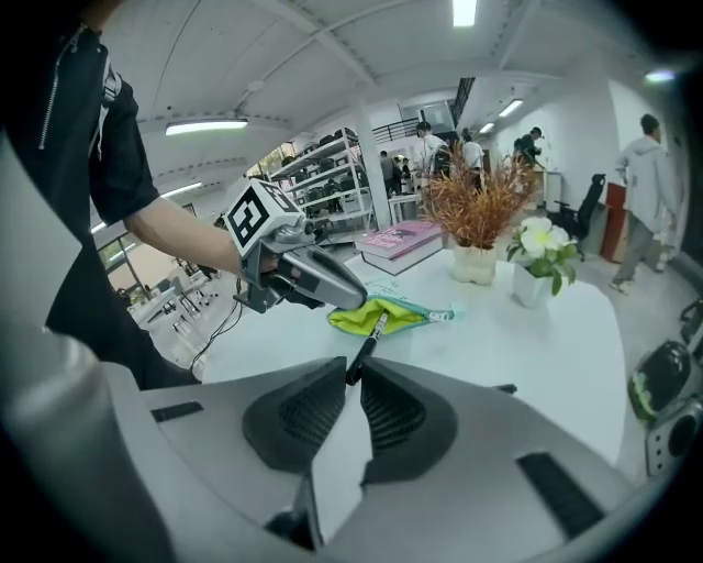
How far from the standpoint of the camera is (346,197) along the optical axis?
2741mm

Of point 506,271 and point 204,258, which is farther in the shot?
point 506,271

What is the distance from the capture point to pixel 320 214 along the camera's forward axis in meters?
3.598

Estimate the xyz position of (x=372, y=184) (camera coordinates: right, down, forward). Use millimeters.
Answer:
(335, -1675, 2711)

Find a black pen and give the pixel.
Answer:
(370,342)

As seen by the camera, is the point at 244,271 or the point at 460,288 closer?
the point at 244,271

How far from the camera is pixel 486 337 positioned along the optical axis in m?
0.204

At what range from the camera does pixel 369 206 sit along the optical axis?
2852 mm

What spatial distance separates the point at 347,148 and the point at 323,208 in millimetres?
1520

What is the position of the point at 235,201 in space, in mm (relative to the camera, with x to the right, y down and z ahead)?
(-138, -89, 159)

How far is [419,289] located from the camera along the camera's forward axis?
34.9cm

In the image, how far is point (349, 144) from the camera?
7.449 ft

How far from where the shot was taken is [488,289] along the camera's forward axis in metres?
0.283

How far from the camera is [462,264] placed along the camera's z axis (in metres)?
0.310

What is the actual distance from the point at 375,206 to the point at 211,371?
3.126m

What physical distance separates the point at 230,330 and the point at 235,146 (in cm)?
423.2

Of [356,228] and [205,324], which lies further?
[356,228]
